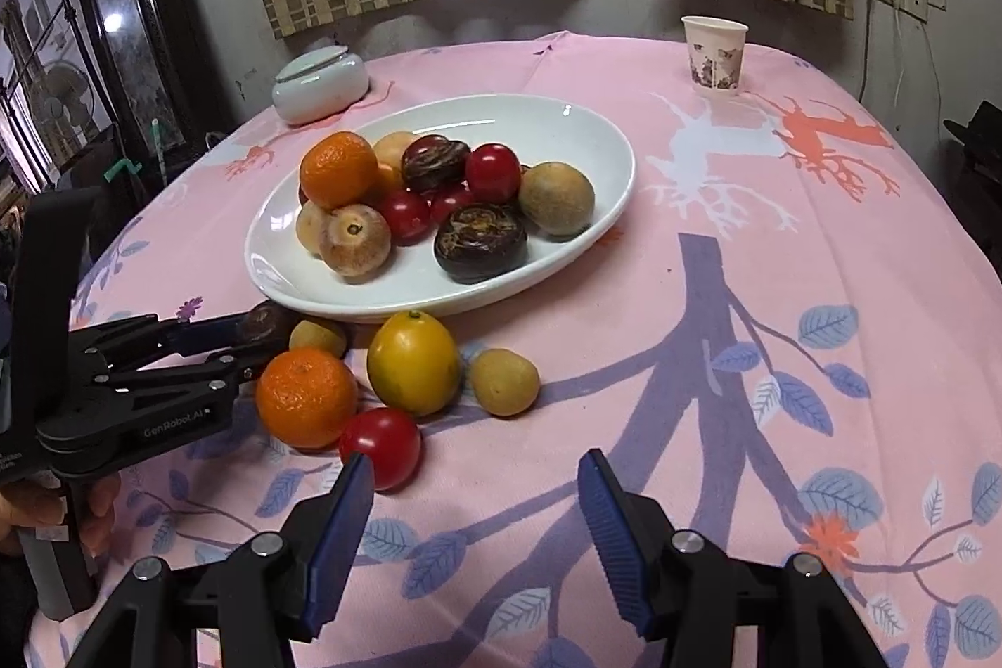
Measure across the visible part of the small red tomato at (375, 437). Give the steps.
Physical size ~ 3.2 cm
Opposite edges: (354, 418), (416, 474)
Size in the image = sqrt((416 - 354)**2 + (474 - 418)**2) = 84 px
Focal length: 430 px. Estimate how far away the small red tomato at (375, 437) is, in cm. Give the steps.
Distance = focal length * physical size / size in the image = 430 * 3.2 / 84 = 16.4 cm
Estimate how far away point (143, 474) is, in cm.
18.5
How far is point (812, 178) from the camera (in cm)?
22.7
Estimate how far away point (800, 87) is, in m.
0.344
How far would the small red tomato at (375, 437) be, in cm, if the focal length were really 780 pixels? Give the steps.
Distance = focal length * physical size / size in the image = 780 * 3.2 / 84 = 29.7 cm
